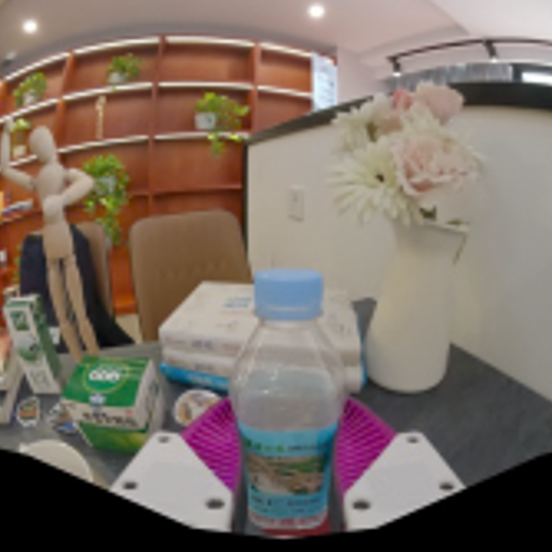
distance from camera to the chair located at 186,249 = 90.7 centimetres.
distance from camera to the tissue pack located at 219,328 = 31.9 centimetres.
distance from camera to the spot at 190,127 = 197.3 centimetres.
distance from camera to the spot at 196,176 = 209.7 centimetres.
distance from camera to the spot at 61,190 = 23.1 centimetres.
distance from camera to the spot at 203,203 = 219.6 centimetres.
